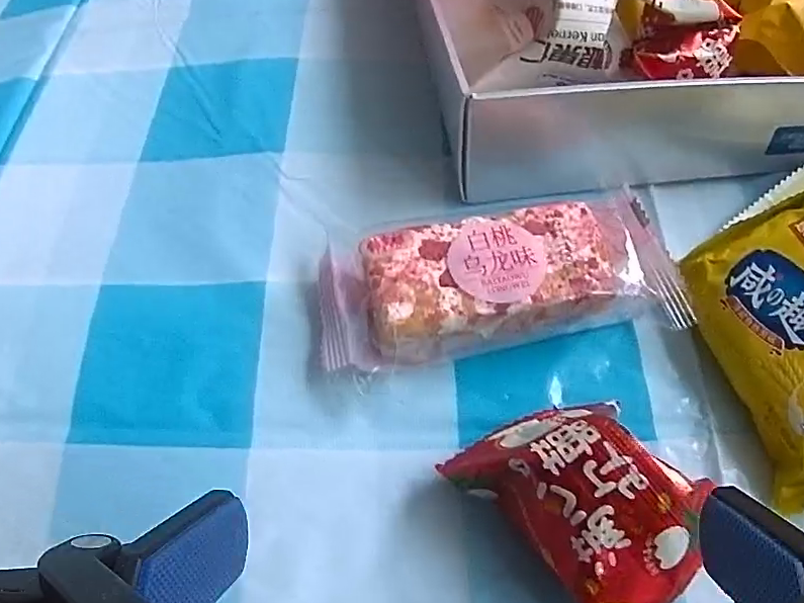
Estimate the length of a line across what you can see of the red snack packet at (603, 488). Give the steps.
Real size ≈ 3.5 cm
Edge pixels: (537, 553), (645, 448)
Apparent size = √((645 - 537)² + (553 - 448)²) = 151 px
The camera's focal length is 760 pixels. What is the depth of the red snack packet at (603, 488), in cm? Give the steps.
Depth = focal length × real size / apparent size = 760 × 3.5 / 151 = 17.6 cm
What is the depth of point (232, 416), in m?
0.202
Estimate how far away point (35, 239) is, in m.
0.231
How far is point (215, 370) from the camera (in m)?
0.210
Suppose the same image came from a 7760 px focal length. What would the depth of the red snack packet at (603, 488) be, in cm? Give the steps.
Depth = focal length × real size / apparent size = 7760 × 3.5 / 151 = 179.9 cm
